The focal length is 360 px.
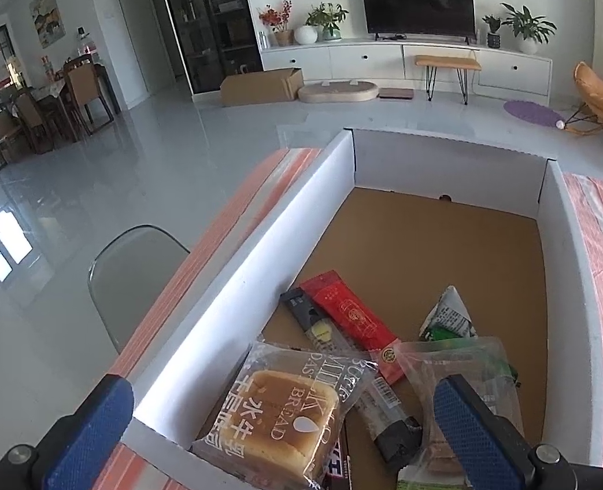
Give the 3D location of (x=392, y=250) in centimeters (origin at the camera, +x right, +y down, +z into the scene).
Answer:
(11.1, 0.6, 42.2)

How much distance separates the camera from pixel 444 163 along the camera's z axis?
0.459 meters

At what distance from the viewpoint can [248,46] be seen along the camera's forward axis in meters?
2.725

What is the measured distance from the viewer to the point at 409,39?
2375 millimetres

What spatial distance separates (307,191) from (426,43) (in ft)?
8.357

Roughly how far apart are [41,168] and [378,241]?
3.827m

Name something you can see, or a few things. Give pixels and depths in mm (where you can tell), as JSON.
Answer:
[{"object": "white box", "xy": [252, 253], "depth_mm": 329}, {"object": "dark bar", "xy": [310, 316], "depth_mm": 362}, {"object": "red stick pack", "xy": [351, 322], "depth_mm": 337}, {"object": "green-white pouch", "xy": [447, 316], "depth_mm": 317}, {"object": "clear brown-snack bag", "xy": [435, 431]}, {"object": "grey chair", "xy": [132, 271], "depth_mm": 758}]

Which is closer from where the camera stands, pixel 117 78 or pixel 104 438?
pixel 104 438

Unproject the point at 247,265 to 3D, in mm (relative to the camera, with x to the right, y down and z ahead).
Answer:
(-50, 18, 322)

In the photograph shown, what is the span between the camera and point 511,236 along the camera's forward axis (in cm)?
41.7

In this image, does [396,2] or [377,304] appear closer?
[377,304]

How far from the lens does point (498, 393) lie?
25.4 cm

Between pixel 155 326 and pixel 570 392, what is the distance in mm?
423

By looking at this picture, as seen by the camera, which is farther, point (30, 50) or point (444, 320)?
point (30, 50)

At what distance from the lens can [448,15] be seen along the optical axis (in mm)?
2156

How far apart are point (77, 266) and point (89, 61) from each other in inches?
110.02

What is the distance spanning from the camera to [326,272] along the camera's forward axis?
38.3 centimetres

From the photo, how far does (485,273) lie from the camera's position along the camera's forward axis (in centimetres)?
37.5
